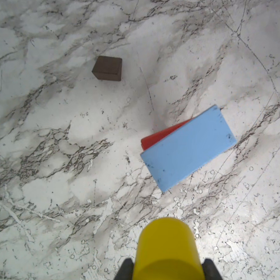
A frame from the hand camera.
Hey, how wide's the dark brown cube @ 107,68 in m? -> 0.032
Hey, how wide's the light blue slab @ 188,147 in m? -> 0.028
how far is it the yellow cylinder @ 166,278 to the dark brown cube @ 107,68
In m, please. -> 0.225
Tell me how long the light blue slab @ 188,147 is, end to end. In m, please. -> 0.059
